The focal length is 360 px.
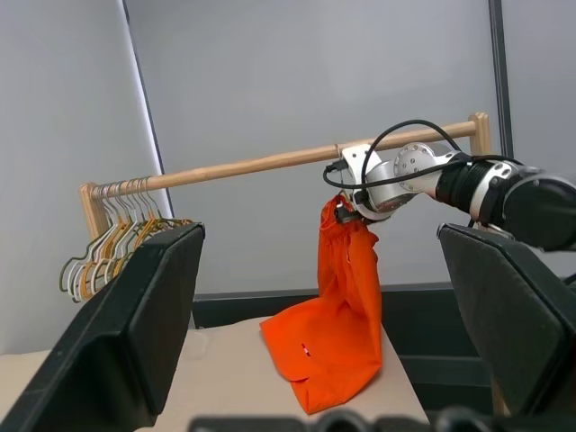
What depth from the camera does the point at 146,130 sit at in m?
1.504

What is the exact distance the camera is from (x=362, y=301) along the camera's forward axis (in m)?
0.520

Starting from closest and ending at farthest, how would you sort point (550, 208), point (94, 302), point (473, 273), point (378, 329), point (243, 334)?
point (94, 302), point (473, 273), point (550, 208), point (378, 329), point (243, 334)

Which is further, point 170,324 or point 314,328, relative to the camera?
point 314,328

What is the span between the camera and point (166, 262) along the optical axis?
0.242 ft

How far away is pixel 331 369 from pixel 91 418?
1.554 ft

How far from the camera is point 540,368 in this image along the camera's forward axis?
2.51 inches

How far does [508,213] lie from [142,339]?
1.118ft

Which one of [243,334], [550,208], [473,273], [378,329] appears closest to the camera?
[473,273]

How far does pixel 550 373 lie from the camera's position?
0.204 feet

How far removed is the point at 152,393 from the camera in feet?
0.228

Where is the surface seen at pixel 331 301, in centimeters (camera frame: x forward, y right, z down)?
(63.0, 7.6, 15.0)

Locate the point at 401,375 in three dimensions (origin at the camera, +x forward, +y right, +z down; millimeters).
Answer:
(453, 145, 205)

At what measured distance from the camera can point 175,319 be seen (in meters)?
0.078

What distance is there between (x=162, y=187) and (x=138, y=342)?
68.7 centimetres

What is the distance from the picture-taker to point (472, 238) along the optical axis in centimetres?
8.8

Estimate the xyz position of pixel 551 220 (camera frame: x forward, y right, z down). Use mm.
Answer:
(289, 216, 4)

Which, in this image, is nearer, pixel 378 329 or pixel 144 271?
pixel 144 271

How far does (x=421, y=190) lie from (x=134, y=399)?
392 millimetres

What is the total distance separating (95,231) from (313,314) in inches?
17.95

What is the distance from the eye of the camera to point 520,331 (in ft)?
0.225

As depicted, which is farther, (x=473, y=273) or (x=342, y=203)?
(x=342, y=203)
